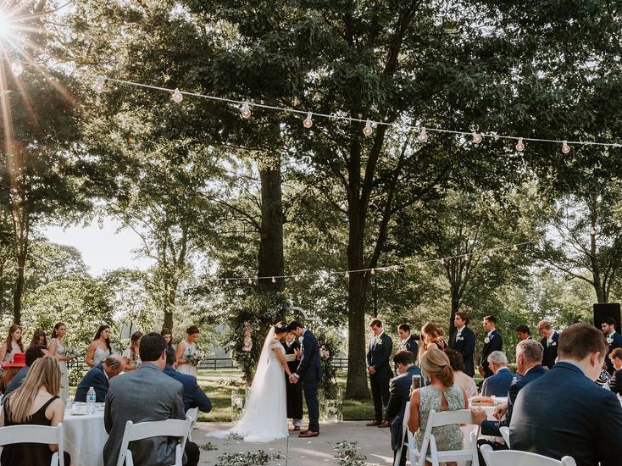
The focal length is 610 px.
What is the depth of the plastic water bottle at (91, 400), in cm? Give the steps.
Opposite edges: (91, 387), (90, 414)
Physical span ≈ 25.3 cm
Span in the image = √((91 - 90)² + (414 - 387)²) = 27 px
Distance = focal length × physical span / span in the image = 610 × 25.3 / 27 = 571.6 cm
